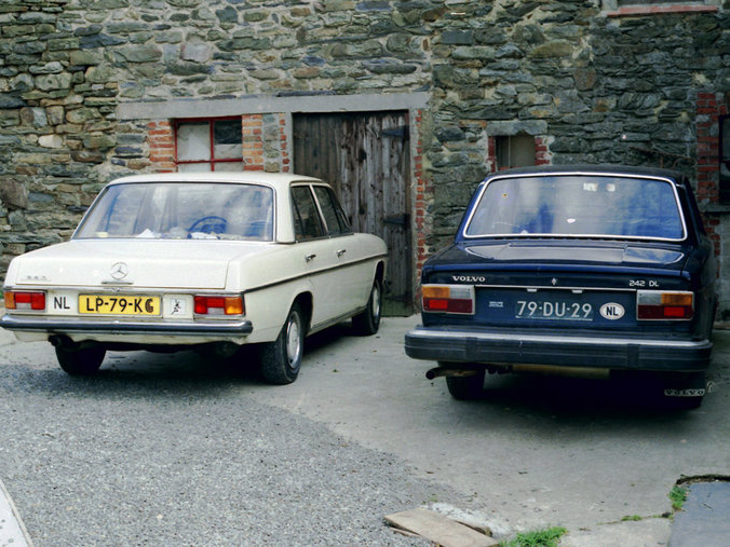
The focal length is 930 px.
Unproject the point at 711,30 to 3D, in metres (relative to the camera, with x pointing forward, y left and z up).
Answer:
(10.02, -3.72, 2.61)

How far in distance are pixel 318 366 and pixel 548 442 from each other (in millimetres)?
2674

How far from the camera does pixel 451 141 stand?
34.9ft

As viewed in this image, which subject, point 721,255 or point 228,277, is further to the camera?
point 721,255

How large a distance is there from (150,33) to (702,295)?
8148mm

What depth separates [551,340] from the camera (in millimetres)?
5207

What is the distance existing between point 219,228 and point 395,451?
7.86 feet

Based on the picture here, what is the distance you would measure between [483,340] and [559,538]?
1561 mm

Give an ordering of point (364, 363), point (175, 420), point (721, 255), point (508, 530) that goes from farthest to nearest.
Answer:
point (721, 255) > point (364, 363) > point (175, 420) > point (508, 530)

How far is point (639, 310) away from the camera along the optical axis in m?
5.18

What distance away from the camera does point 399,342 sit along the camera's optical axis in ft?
29.2

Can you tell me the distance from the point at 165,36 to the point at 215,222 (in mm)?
5266

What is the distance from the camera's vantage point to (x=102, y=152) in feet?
38.1

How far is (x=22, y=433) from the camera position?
532 centimetres

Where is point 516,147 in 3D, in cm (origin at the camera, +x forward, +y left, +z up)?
(1069, -174, 145)

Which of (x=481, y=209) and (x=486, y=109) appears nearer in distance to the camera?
(x=481, y=209)

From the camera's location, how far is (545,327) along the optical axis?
17.6 feet

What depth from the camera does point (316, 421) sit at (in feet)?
19.3

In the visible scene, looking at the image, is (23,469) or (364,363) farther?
(364,363)

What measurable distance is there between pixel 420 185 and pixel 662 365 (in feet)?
19.7

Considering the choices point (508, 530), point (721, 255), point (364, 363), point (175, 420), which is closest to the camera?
point (508, 530)

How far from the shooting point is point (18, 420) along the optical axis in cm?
563

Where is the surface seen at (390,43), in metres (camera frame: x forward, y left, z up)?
(10.72, -0.29, 2.65)
